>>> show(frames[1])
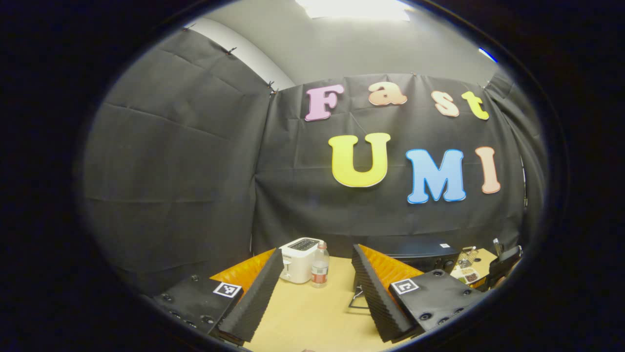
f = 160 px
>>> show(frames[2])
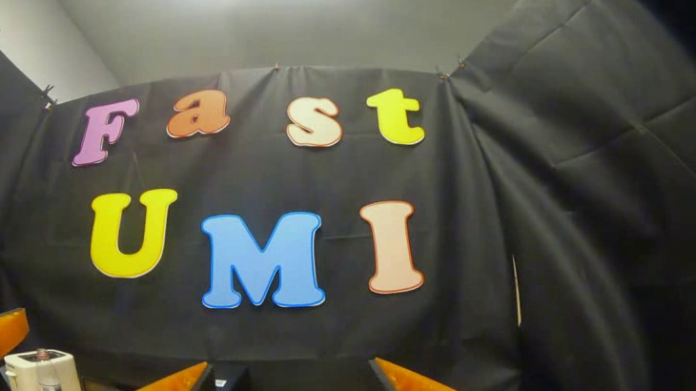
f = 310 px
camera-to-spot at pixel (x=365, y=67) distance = 1.29 m
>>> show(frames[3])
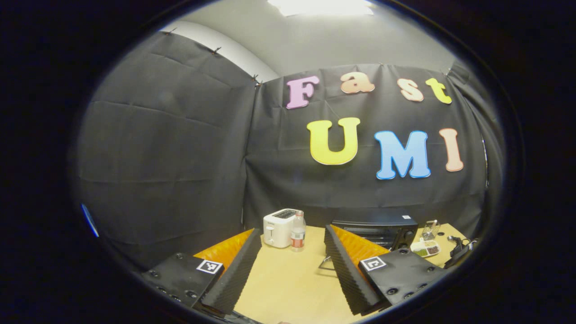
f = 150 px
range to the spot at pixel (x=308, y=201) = 0.89 m
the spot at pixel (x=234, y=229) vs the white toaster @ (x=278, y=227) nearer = The white toaster @ (x=278, y=227)
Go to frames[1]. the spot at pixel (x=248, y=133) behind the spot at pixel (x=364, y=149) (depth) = 0.15 m
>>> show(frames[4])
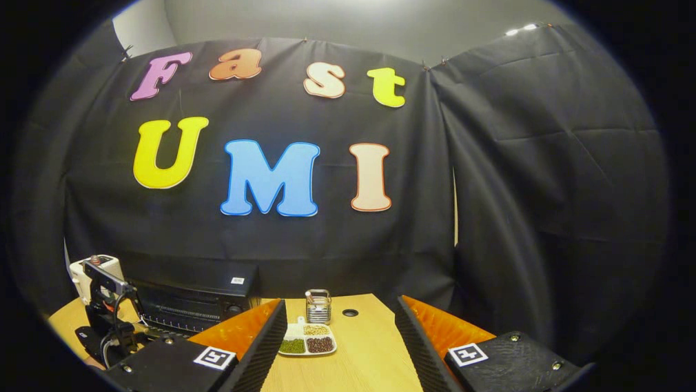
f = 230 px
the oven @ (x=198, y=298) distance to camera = 0.34 m
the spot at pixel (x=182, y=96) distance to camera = 0.64 m
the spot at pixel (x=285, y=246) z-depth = 0.73 m
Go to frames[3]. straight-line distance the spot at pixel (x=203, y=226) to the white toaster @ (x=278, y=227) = 0.52 m
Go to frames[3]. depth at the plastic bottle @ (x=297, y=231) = 0.55 m
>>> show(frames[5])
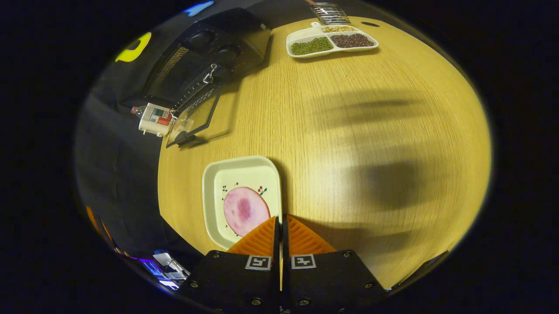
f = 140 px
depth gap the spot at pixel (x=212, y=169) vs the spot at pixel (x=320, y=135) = 0.06 m
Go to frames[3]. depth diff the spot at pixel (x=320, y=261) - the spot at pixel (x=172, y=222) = -0.09 m
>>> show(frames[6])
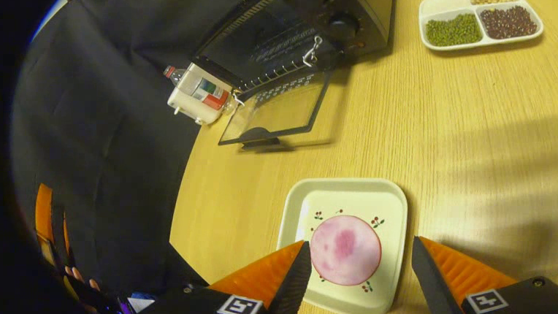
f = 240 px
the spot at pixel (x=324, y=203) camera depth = 0.25 m
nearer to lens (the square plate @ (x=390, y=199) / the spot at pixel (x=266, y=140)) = The square plate @ (x=390, y=199)
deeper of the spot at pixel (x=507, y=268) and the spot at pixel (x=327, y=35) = The spot at pixel (x=327, y=35)
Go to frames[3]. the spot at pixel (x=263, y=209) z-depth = 1.02 m
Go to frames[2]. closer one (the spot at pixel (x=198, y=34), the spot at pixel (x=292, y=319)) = The spot at pixel (x=292, y=319)
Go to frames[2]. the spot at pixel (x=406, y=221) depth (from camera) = 0.92 m
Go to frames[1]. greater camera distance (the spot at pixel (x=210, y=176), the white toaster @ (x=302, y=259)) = The spot at pixel (x=210, y=176)
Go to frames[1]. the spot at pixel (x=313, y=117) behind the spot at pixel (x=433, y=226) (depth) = 0.42 m
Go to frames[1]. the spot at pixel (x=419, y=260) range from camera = 0.33 m
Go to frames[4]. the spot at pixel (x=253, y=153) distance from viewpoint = 0.72 m
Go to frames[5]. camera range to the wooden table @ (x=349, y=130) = 0.12 m
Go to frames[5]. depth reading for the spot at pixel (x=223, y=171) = 0.20 m
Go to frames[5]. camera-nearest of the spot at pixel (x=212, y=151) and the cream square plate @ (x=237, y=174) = The cream square plate @ (x=237, y=174)
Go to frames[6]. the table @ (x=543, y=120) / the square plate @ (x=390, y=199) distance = 0.16 m
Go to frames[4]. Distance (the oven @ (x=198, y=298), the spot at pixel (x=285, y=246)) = 0.40 m
